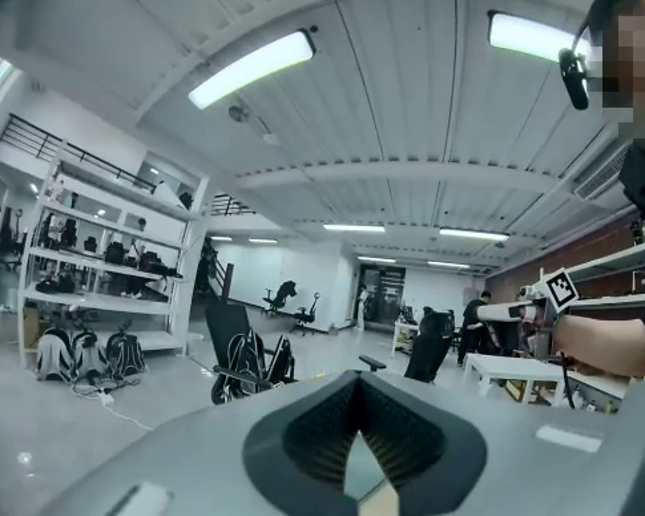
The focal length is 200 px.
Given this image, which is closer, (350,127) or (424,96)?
(424,96)

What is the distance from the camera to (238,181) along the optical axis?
3448mm

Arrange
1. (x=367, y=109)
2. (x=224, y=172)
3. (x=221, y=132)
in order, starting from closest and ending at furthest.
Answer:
(x=367, y=109) → (x=221, y=132) → (x=224, y=172)

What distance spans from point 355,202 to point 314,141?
5.184ft

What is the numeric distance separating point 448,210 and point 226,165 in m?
3.836

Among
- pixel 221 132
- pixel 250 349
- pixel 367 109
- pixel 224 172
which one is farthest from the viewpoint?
pixel 224 172

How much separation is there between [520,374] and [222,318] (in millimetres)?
2241

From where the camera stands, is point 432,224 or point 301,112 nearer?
point 301,112

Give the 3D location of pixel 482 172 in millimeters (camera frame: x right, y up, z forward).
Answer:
(1796, 1043, 1794)

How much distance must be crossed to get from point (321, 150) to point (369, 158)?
0.615 meters

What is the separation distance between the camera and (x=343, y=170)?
2.563m

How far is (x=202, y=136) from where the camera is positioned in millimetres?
2432

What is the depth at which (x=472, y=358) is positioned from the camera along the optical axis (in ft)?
4.696

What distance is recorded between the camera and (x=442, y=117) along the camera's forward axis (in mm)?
1461

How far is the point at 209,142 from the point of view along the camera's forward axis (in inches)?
101.22

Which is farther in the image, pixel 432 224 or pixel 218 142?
pixel 432 224

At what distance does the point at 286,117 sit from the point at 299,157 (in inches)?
27.68

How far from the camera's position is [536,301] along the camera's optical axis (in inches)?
8.93

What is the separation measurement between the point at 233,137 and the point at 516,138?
3278 mm

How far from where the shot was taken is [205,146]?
2674 millimetres

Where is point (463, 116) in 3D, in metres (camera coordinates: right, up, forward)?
(1.218, 1.336, 1.351)

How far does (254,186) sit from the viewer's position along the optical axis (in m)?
3.311

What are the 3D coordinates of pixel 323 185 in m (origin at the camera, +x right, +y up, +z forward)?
(0.002, 1.207, 3.281)
